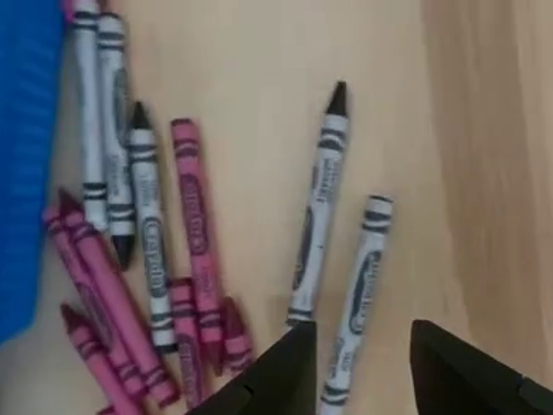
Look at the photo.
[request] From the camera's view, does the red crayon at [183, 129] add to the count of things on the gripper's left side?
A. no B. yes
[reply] B. yes
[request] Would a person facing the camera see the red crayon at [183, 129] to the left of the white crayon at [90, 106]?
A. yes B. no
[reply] A. yes
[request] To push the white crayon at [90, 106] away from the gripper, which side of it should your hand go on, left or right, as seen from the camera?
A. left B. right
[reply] B. right
